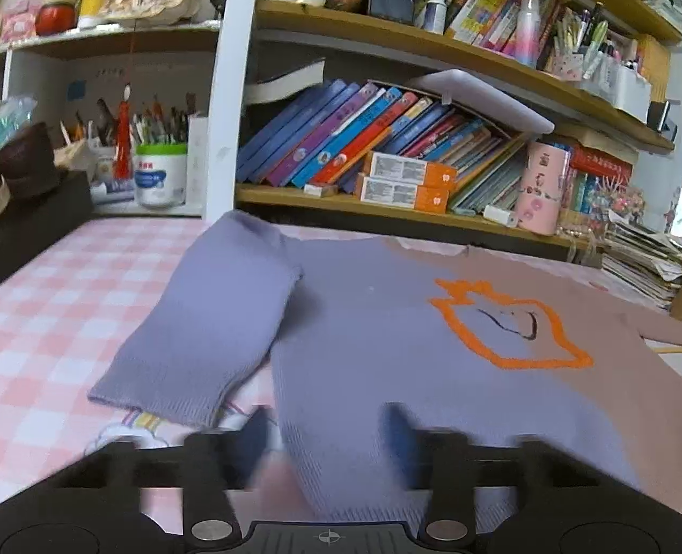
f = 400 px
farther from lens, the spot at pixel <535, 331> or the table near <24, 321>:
The spot at pixel <535, 331>.
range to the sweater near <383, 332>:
29.0 centimetres.
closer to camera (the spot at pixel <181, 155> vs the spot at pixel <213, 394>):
The spot at pixel <213, 394>.
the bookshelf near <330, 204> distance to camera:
59.8 centimetres.
